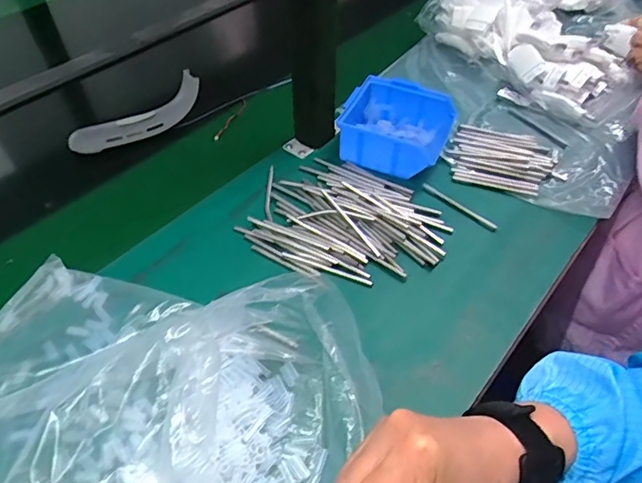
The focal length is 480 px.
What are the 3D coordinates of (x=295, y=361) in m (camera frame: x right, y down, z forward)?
(-0.025, 0.116, 0.462)

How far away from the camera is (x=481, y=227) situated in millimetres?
581

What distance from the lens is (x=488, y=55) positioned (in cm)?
78.8

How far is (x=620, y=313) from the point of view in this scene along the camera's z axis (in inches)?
29.42

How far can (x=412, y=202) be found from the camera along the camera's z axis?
597mm

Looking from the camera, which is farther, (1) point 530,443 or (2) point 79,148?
(2) point 79,148

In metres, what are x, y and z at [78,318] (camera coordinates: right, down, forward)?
(-0.248, 0.078, 0.490)

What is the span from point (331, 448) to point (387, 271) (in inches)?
7.96

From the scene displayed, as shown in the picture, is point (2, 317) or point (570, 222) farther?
point (570, 222)

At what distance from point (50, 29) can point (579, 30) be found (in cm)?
121.7

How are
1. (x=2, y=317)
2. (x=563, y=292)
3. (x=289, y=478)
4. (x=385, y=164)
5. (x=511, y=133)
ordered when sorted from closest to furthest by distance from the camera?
1. (x=289, y=478)
2. (x=2, y=317)
3. (x=385, y=164)
4. (x=511, y=133)
5. (x=563, y=292)

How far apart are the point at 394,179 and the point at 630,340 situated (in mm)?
483

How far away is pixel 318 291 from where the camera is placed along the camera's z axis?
40.0 cm

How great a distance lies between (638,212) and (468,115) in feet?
0.930

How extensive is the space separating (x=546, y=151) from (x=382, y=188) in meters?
0.250

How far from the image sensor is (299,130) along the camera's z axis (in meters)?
0.659

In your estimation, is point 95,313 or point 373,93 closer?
point 95,313

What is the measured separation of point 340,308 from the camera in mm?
404

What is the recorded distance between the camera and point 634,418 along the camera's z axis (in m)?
0.325

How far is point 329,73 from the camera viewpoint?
1.976 ft

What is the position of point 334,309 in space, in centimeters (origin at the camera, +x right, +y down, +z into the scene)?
(1.1, 5.8, 40.7)

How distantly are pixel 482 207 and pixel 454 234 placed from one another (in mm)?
61

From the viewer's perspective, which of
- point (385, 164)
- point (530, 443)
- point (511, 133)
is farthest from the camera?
point (511, 133)
